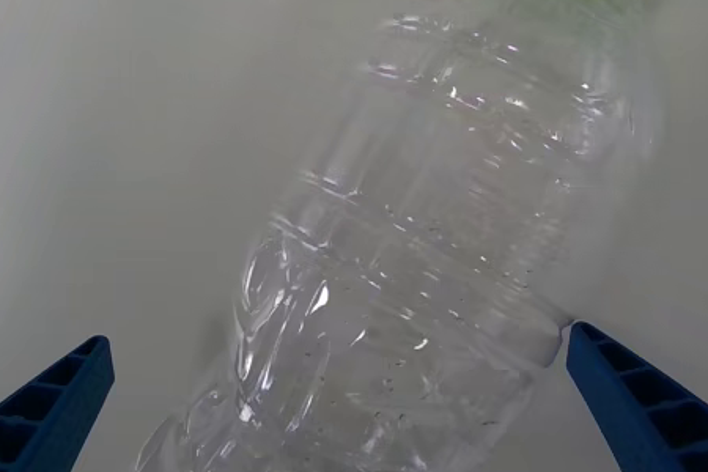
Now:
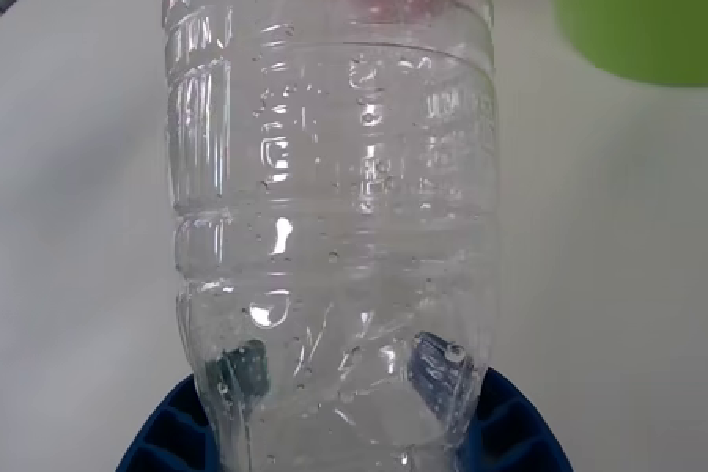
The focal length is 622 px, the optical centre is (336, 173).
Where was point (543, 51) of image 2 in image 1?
out of view
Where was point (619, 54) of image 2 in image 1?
out of view
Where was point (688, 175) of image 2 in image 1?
out of view
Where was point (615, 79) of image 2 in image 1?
out of view
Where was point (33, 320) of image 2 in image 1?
out of view
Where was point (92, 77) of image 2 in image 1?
out of view
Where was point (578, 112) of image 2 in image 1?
out of view
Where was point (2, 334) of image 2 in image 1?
out of view
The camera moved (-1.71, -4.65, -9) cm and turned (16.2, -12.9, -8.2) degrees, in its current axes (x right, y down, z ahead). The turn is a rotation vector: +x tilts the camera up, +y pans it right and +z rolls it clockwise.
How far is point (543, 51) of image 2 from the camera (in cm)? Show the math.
Match in image 1: out of view, so can't triangulate
Estimated depth: about 34.5 cm
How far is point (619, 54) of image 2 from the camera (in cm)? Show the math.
Match in image 1: out of view, so can't triangulate
Estimated depth: about 30.1 cm
